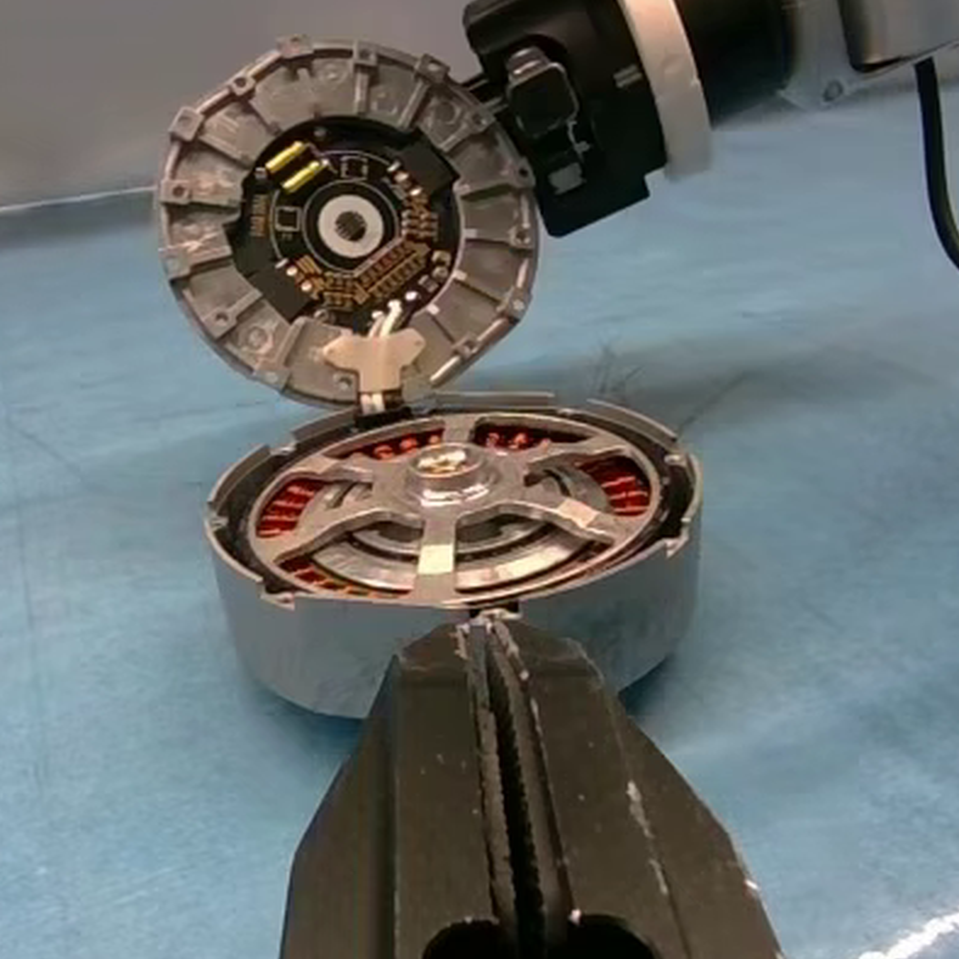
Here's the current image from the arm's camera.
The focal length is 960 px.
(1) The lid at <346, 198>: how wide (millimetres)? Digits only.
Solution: 84
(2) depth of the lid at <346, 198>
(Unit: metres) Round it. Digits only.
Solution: 0.22
